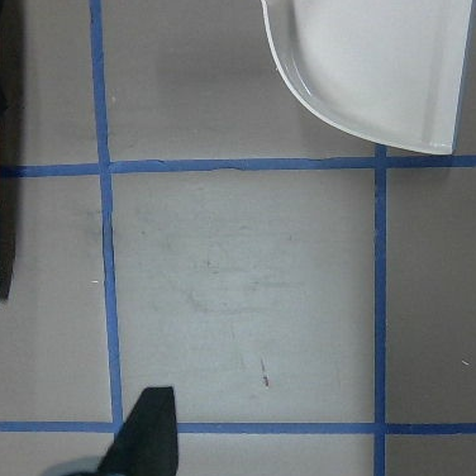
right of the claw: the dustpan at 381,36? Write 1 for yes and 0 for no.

1

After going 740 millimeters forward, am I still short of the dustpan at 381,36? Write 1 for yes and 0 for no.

0

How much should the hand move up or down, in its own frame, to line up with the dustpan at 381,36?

142 millimeters up

